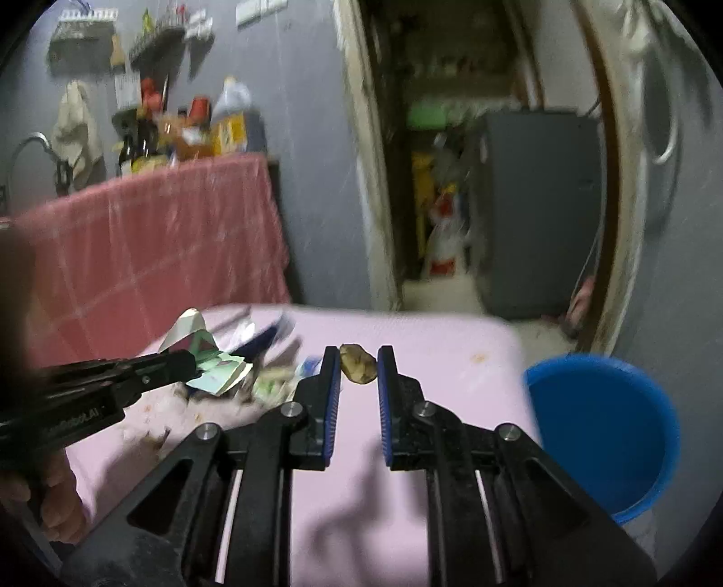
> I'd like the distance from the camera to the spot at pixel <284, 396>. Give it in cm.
19.8
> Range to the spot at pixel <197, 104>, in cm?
57.8
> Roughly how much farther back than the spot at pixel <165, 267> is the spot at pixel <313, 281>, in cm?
41.5
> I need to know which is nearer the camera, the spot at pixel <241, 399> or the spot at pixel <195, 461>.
spot at pixel <195, 461>
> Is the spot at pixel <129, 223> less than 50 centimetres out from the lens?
Yes
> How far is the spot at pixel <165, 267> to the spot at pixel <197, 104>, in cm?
56.9
